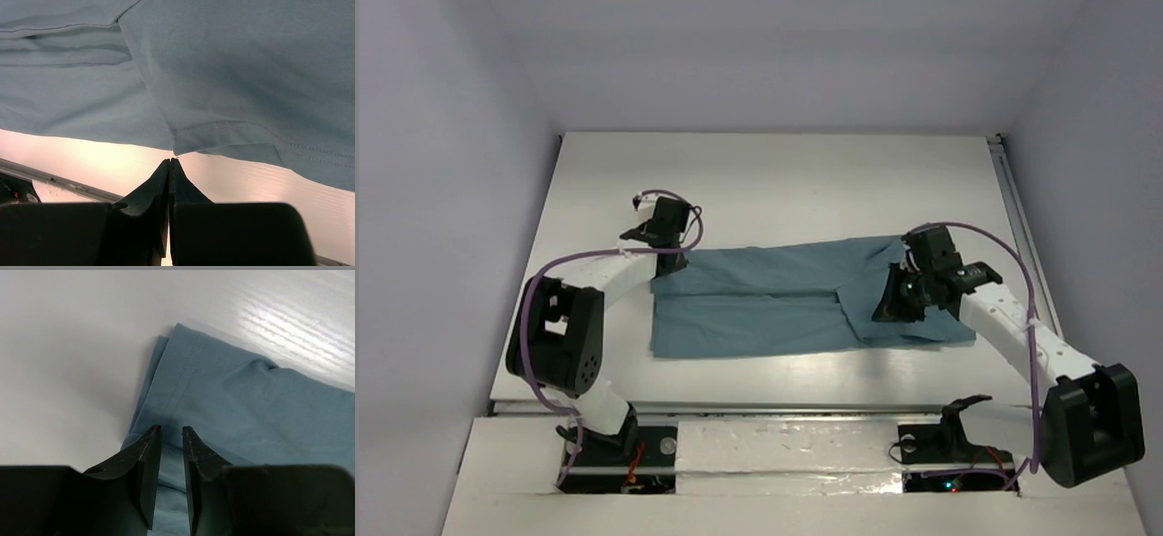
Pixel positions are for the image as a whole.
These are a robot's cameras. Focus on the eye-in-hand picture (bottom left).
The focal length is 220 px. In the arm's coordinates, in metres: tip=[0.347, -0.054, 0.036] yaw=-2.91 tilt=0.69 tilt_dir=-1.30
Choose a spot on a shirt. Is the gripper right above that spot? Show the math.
Shirt: pixel (249, 403)
Where the gripper would land: (172, 423)
Error right in the image ≈ 0.057 m
Error up in the image ≈ 0.015 m
Image right, in the arm's axes = (cos(yaw), sin(yaw)) = (cos(-2.91), sin(-2.91)) = (-0.973, -0.230)
Image up, in the arm's axes = (-sin(yaw), cos(yaw)) = (0.230, -0.973)
Move = error right × image right + error up × image up = 0.057 × (-0.973, -0.230) + 0.015 × (0.230, -0.973) = (-0.052, -0.028) m
Goal = tip + move = (0.347, -0.054) + (-0.052, -0.028) = (0.295, -0.082) m
Length of the move = √((-0.052)² + (-0.028)²) = 0.059 m
Lined up (within 0.02 m)? 0.059 ≥ 0.02, so no
